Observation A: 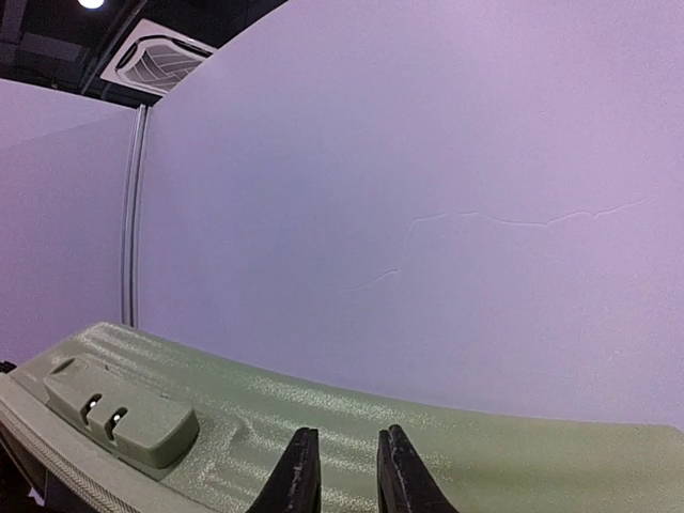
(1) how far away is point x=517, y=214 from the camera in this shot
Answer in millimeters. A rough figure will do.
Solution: Roughly 248 mm.
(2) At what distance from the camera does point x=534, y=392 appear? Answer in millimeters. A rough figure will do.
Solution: Roughly 234 mm.
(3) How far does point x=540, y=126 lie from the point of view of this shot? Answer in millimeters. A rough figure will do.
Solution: Roughly 234 mm.
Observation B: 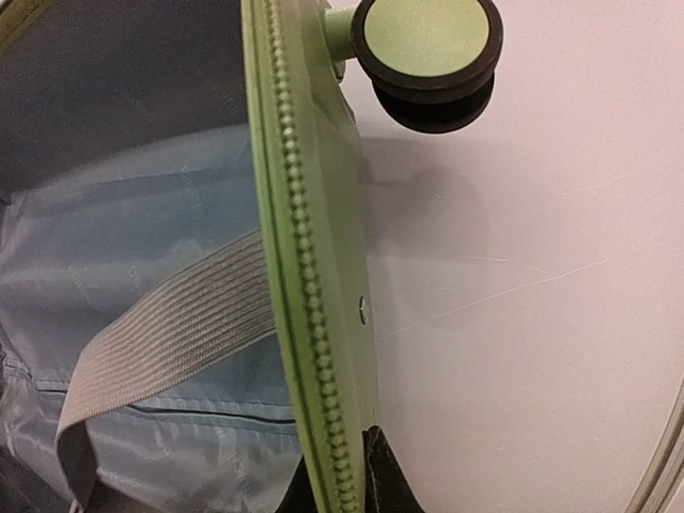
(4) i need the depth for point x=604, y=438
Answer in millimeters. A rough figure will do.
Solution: Roughly 231 mm.
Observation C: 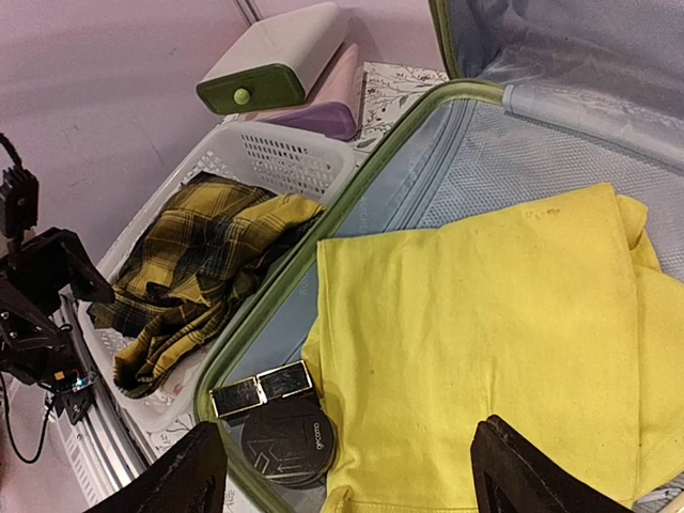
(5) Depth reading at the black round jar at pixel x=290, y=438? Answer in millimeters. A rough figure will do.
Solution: Roughly 217 mm.
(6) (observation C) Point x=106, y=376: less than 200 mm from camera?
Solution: No.
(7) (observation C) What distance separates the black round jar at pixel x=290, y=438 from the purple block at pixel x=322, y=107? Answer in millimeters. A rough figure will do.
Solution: Roughly 413 mm.
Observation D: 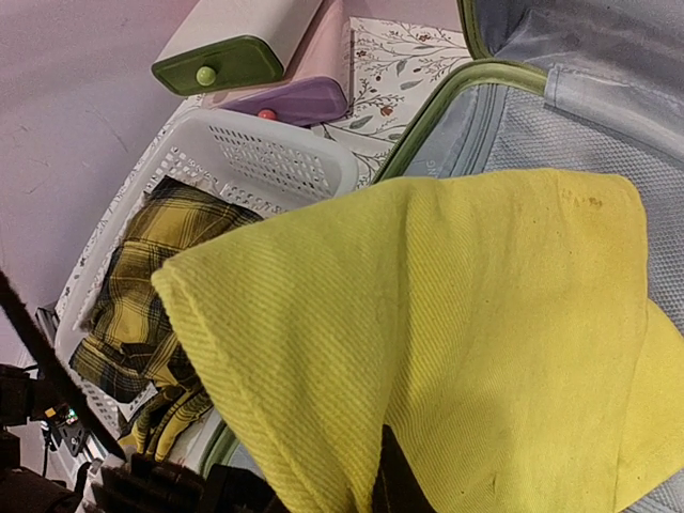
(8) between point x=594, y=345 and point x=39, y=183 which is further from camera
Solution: Point x=39, y=183.
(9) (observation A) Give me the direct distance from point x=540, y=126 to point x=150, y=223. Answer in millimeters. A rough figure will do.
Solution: Roughly 659 mm.
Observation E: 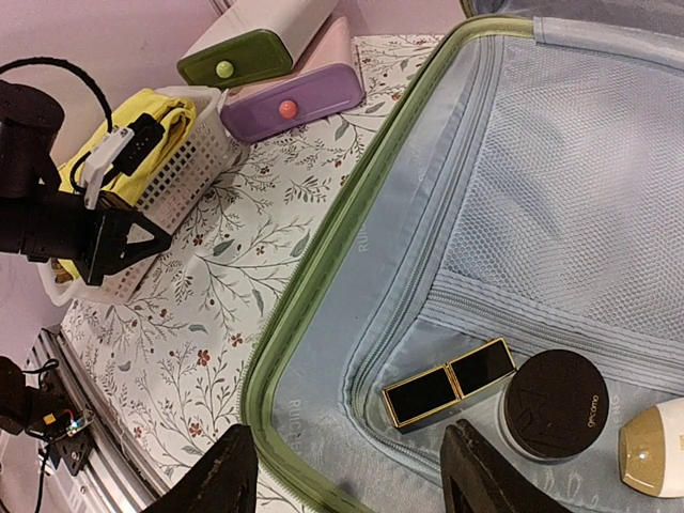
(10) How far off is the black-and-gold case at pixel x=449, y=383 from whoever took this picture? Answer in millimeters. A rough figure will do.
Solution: Roughly 182 mm.
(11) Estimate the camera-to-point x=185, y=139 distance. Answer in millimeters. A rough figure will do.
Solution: Roughly 368 mm.
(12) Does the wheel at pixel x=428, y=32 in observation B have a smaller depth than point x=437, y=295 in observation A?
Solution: Yes.
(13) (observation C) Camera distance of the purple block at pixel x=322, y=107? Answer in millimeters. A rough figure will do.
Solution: Roughly 474 mm.
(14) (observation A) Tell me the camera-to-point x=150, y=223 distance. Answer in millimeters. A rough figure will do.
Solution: Roughly 636 mm.
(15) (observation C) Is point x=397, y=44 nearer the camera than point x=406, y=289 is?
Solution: No.
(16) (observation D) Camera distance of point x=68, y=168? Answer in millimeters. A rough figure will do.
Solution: Roughly 510 mm.
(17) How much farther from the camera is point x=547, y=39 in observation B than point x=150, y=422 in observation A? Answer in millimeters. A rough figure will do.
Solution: 63 mm.
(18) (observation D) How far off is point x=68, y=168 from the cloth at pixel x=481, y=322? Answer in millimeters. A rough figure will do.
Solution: Roughly 683 mm.
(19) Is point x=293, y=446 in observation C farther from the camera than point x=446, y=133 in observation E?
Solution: No.
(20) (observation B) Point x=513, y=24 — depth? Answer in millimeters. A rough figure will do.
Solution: Roughly 204 mm.
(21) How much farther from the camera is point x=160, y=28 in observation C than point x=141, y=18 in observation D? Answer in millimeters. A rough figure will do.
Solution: 83 mm.
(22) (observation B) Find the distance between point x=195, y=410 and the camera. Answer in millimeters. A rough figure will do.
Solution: Roughly 232 mm.
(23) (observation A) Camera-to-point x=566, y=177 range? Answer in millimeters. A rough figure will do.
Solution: Roughly 224 mm.
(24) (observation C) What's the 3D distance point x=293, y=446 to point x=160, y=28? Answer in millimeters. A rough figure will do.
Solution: Roughly 749 mm.
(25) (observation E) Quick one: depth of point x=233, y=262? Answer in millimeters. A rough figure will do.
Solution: Roughly 405 mm.
